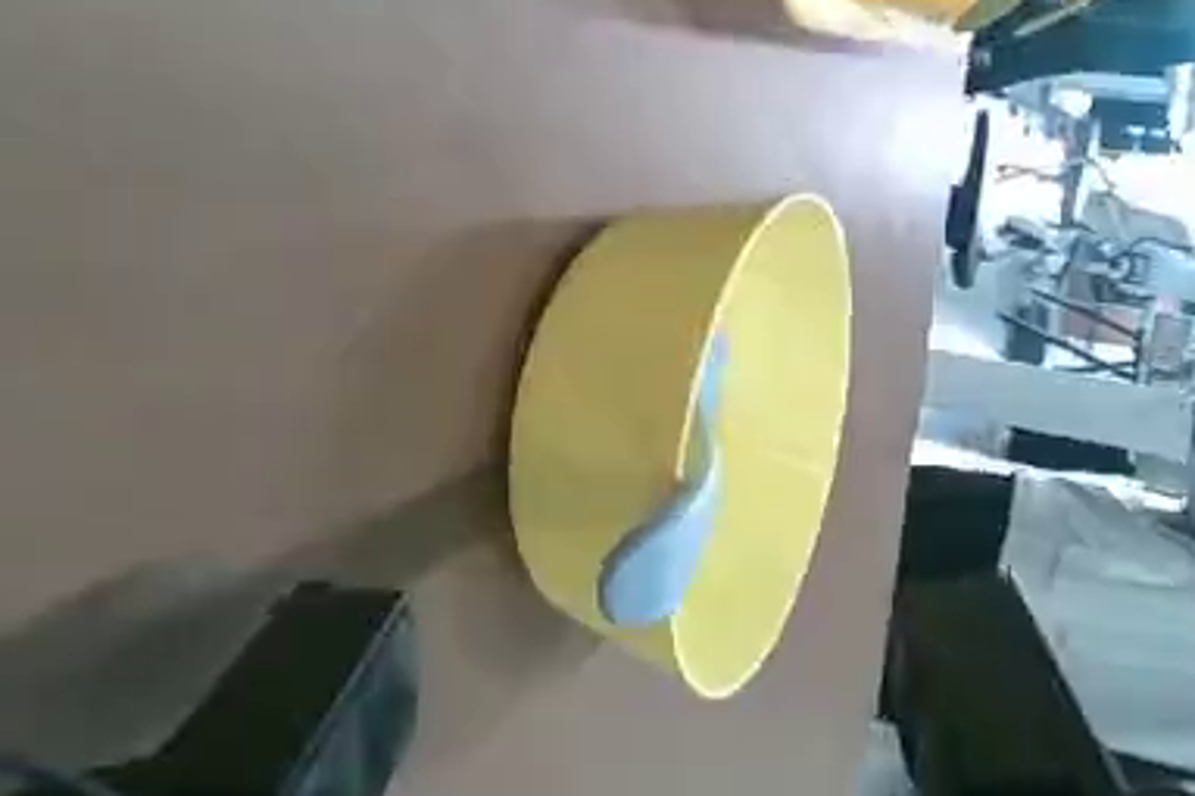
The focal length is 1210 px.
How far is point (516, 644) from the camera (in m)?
0.281
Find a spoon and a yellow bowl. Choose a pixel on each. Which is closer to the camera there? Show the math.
Spoon: pixel (653, 566), depth ≈ 20.2 cm
Yellow bowl: pixel (585, 447), depth ≈ 24.6 cm
Compare the depths: 20.2 < 24.6
Answer: spoon
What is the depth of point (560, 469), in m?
0.250
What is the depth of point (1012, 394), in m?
2.272
